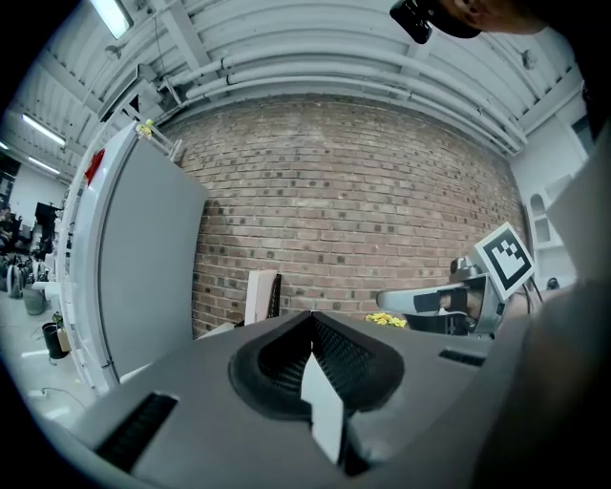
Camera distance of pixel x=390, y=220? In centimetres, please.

72.6

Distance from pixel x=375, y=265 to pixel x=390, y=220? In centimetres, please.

26.5

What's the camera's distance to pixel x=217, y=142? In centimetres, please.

86.4

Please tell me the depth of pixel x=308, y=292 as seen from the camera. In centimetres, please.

69.3

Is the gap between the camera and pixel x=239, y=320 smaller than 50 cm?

Nope

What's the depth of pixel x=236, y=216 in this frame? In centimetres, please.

76.7

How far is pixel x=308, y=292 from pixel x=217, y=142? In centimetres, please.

124.0

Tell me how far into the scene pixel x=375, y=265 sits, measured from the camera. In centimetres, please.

69.7

